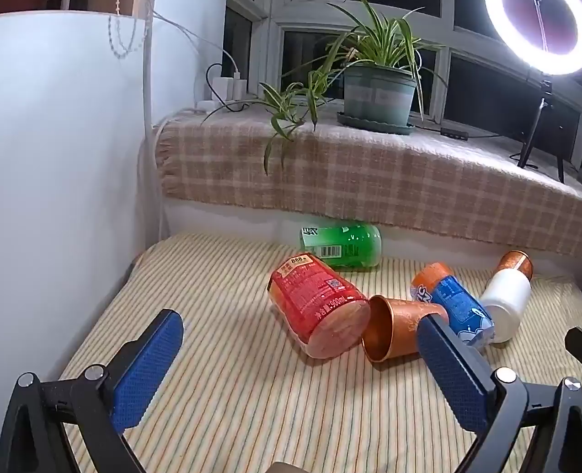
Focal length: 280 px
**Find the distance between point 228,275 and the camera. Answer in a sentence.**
The distance between the camera and point 228,275 comes out to 39.6 cm.

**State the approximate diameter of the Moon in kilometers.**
About 3,475 km

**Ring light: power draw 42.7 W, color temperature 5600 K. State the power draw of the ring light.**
42.7 W

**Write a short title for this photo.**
Tabletop objects by a window

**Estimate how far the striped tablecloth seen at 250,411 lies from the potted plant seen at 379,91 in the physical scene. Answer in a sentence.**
The actual distance between the potted plant seen at 379,91 and the striped tablecloth seen at 250,411 is close to 48.7 cm.

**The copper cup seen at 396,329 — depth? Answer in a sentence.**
Along the camera's viewing axis, the copper cup seen at 396,329 is 25.1 cm out.

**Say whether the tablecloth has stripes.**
Yes, the tablecloth is striped.

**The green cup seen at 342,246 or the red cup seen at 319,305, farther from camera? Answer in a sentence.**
Of the green cup seen at 342,246 and the red cup seen at 319,305, the one sitting further away is the green cup.

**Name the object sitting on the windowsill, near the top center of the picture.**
A potted plant

